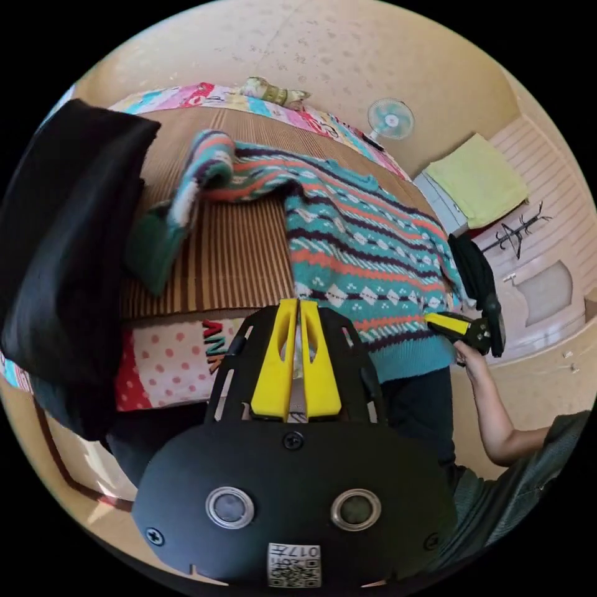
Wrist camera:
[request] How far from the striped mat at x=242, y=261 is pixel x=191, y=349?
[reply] Roughly 15.3 centimeters.
